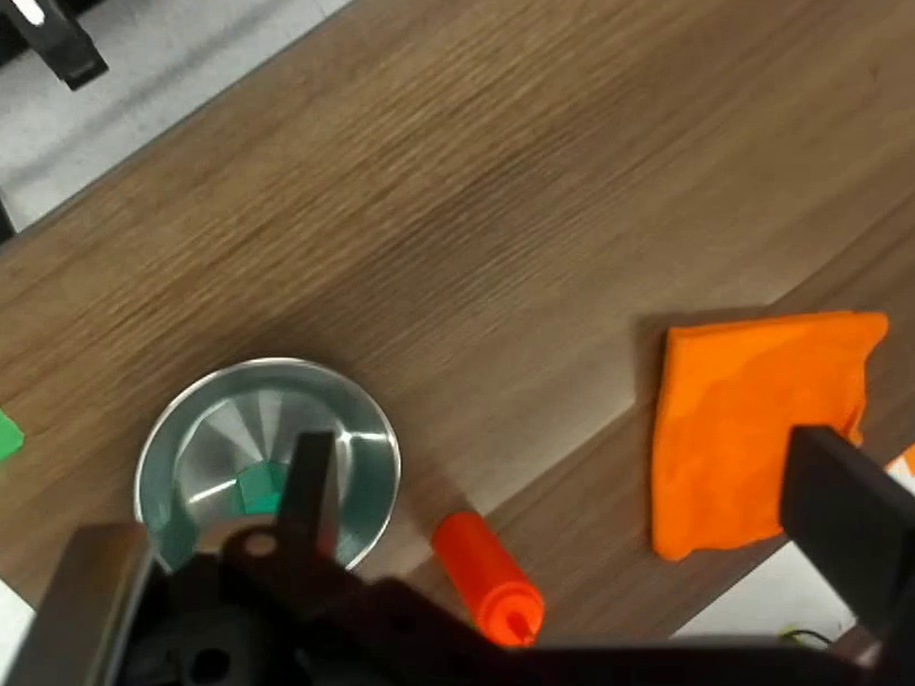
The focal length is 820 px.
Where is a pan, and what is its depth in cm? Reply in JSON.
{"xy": [215, 422], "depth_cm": 42.2}
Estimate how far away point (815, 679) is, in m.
0.09
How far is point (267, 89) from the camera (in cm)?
38.6
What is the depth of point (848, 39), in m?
0.46
